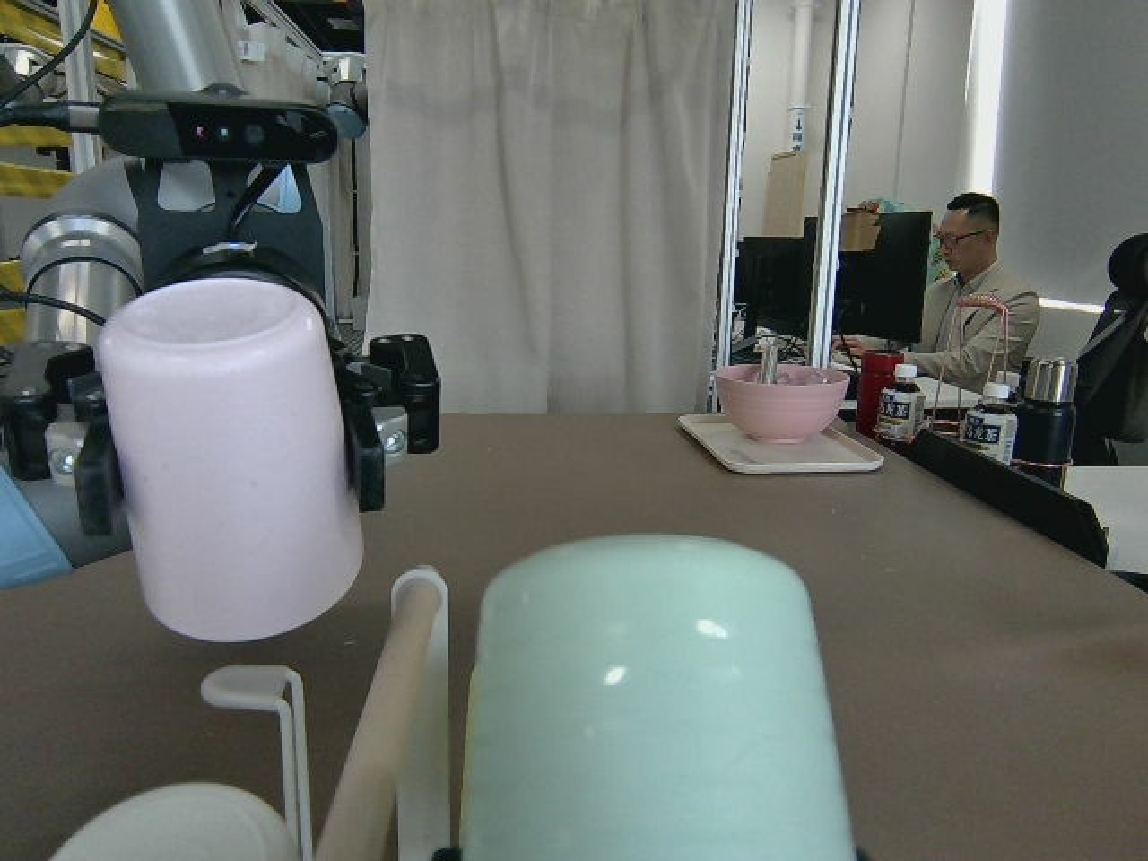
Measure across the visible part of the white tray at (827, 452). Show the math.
True span ≈ 24.8 cm
Edges: (698, 439), (881, 461)
Apparent span = √((881 − 698)² + (461 − 439)²) = 184 px
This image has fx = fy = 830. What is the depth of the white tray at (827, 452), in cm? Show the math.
Depth = focal length × true span ÷ apparent span = 830 × 24.8 ÷ 184 = 111.9 cm
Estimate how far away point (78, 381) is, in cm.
28.2
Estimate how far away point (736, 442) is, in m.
1.221
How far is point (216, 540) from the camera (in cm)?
25.2
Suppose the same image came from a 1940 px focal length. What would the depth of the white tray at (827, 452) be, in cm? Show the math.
Depth = focal length × true span ÷ apparent span = 1940 × 24.8 ÷ 184 = 261.5 cm
